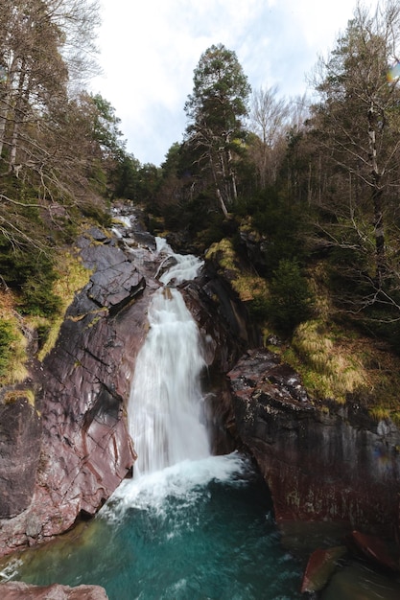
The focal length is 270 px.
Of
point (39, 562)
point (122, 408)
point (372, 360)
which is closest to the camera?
point (39, 562)

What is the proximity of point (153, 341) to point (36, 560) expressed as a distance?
23.8 ft

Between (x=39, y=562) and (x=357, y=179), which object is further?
(x=357, y=179)

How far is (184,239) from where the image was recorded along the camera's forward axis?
24.7m

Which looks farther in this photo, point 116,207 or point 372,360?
point 116,207

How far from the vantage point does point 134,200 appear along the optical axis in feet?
119

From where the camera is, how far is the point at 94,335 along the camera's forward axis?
408 inches

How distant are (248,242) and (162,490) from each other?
10.7 meters

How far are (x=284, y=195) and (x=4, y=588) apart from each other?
16757 mm

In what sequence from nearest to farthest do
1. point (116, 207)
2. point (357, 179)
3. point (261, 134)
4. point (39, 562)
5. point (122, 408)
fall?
1. point (39, 562)
2. point (122, 408)
3. point (357, 179)
4. point (261, 134)
5. point (116, 207)

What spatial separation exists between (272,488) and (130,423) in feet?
17.1

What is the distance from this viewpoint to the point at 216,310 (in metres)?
14.1

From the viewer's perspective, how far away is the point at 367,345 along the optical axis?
8.45 metres

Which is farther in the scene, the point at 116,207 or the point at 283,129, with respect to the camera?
the point at 116,207

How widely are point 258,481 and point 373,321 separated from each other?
6.37m

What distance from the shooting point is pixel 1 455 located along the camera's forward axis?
22.5 feet

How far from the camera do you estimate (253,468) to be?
9.55m

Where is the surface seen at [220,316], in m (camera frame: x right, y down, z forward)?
(1.02, 0.85, 13.77)

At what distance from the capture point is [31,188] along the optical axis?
11430mm

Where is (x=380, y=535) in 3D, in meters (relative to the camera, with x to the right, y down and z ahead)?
(4.23, 5.52, 6.37)

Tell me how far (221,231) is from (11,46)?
12067 mm

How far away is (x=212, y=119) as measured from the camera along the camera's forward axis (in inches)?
662

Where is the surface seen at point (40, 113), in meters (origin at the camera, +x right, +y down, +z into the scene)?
(-5.58, -6.54, 9.52)
